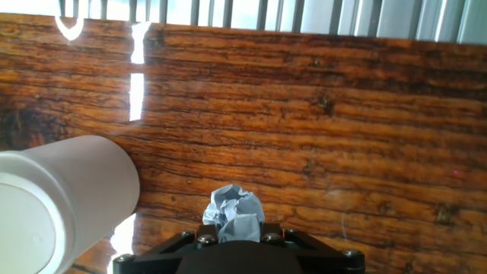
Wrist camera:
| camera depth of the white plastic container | 319 mm. |
